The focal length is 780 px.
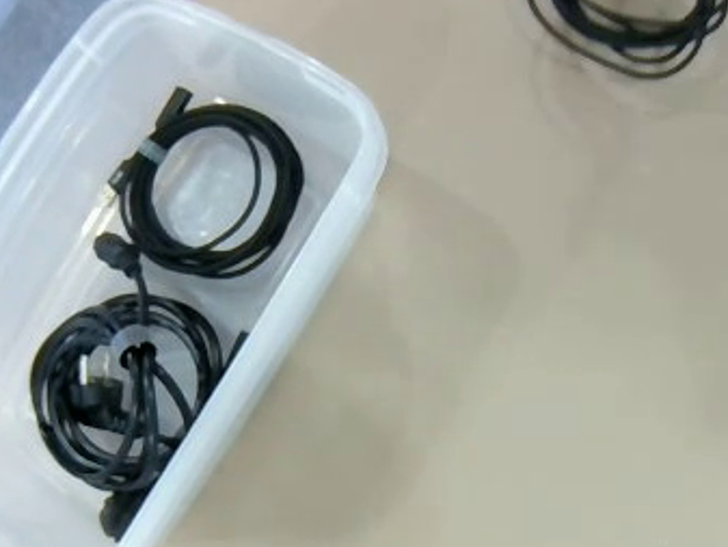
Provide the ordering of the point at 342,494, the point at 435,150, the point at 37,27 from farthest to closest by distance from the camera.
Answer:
the point at 37,27 → the point at 435,150 → the point at 342,494

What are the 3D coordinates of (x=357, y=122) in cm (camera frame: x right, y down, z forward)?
(-0.4, -8.0, 41.2)

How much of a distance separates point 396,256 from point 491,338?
0.081 metres

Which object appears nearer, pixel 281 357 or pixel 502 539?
pixel 502 539

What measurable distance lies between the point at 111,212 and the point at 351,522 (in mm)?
267

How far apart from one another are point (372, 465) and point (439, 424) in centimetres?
5.0

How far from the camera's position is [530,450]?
18.46 inches

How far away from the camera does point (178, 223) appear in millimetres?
531

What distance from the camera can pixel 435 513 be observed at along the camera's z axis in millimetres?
471

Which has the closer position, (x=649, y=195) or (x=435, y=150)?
(x=649, y=195)

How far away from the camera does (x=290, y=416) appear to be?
0.500 m

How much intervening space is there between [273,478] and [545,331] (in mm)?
199

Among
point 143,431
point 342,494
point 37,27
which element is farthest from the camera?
point 37,27

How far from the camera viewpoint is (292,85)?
0.435m

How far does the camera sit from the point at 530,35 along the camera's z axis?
524 mm

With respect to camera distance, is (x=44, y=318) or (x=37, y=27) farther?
(x=37, y=27)

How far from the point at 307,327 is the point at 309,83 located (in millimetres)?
166

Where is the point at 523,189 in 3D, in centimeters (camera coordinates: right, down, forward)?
(10.3, -5.6, 50.3)

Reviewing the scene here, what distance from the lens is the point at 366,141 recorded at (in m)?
0.403

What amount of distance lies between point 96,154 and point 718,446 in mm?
444

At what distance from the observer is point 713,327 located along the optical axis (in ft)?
1.519

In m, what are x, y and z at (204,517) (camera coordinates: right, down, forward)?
(-0.108, 0.160, 0.496)

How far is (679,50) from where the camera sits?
49.4 cm
